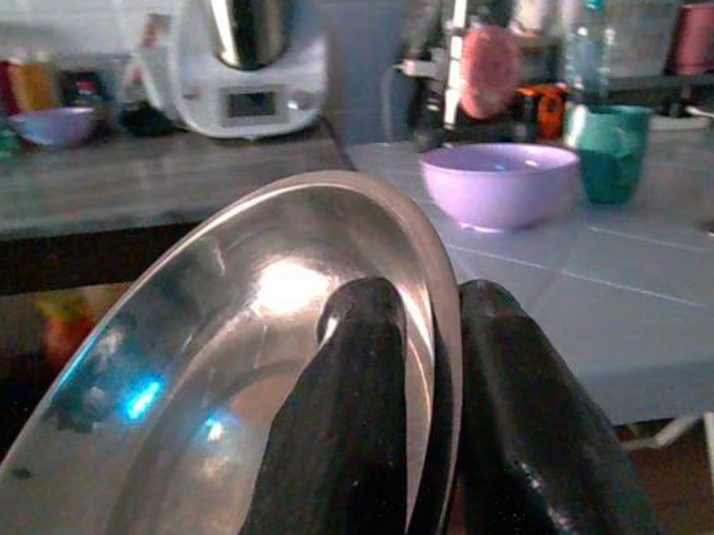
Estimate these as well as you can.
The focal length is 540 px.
Operator: If you stretched a string from the surface at [11, 102] straight to the surface at [136, 499], how long would it be?
Robot: 116.0 cm
Operator: Estimate the true distance between the surface at [689, 130] and the surface at [33, 478].
Robot: 102.3 cm
Operator: Find the distance between the surface at [337, 252] and the surface at [370, 219].
Robot: 2.9 cm
Operator: From the camera's point of view, is the surface at [337, 252] or the surface at [370, 219] farther away?
Robot: The surface at [337, 252]
Operator: Depth check: is the surface at [11, 102] in front of the surface at [689, 130] from the camera's point of view?
Robot: No
